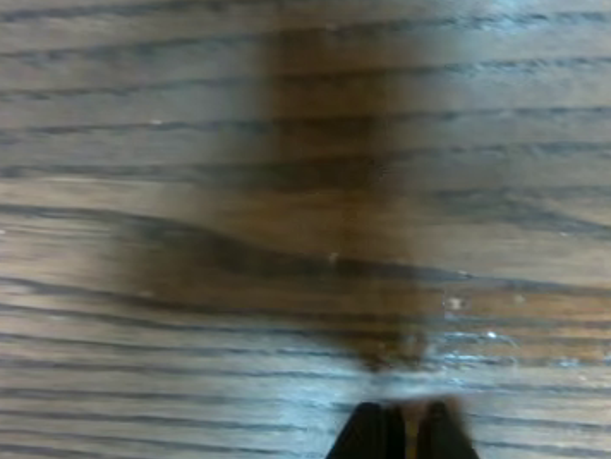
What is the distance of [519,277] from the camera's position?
9.8 centimetres

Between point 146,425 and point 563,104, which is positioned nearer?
point 563,104

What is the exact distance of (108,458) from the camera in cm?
11.7

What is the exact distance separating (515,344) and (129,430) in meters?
0.077

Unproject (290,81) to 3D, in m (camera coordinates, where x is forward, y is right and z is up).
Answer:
(0.093, -0.002, 0.024)

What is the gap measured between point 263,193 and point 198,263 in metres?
0.018

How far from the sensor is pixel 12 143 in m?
0.101

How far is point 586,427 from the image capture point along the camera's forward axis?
0.105 metres

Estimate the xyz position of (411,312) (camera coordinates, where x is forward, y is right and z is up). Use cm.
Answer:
(10.2, 2.0, -1.5)

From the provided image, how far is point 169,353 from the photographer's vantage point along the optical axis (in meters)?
0.109

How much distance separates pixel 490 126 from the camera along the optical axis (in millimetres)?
91

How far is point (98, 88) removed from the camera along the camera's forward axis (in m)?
0.096

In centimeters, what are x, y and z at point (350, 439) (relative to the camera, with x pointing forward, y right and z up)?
(7.7, 0.6, -2.9)

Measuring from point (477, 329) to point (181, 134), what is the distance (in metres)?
0.063

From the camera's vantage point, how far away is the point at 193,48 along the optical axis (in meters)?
0.093

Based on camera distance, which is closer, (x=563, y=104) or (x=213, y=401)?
(x=563, y=104)

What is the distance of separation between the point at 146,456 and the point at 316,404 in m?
0.036

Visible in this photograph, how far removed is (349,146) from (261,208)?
1.9 cm

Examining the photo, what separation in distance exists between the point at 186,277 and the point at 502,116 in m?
0.062

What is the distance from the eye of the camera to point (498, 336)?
102 mm
